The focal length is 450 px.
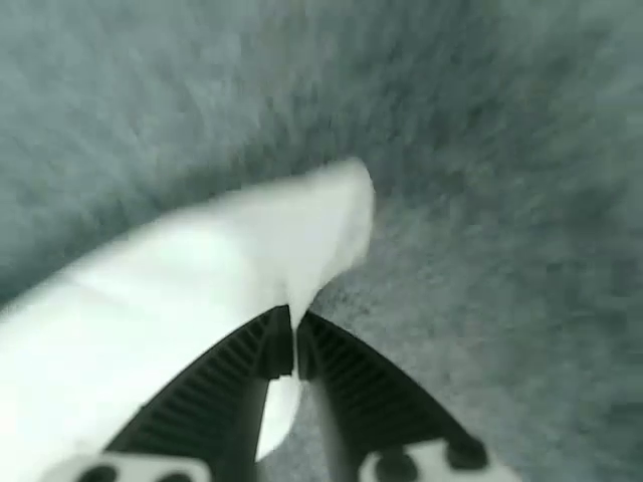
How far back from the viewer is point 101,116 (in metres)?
0.178

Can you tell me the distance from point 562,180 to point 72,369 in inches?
7.33

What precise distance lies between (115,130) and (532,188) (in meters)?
0.158

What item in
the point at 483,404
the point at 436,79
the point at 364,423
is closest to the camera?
the point at 364,423

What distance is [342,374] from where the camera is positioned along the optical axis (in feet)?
0.339

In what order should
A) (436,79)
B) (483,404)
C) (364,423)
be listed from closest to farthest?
(364,423) → (436,79) → (483,404)

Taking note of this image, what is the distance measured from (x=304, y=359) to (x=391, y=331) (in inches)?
2.73

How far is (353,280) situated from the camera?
17.8 cm

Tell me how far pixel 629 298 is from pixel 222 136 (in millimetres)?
161

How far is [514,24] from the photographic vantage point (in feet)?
0.492

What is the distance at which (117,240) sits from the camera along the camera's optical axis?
0.189 metres

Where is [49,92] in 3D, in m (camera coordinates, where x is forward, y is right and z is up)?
(0.179, -0.107, 0.058)

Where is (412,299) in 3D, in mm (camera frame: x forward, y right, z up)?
(176, 35, -23)

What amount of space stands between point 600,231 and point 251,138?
130mm

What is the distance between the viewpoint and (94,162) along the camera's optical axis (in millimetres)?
183

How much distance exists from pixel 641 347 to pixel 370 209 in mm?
112

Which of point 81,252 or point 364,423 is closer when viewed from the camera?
point 364,423

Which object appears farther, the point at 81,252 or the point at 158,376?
the point at 81,252

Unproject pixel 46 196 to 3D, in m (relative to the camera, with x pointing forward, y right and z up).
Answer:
(0.189, -0.114, 0.019)

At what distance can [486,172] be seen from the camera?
6.32 inches

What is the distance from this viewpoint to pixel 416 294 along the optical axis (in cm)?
17.5

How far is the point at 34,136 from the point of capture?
18.4cm
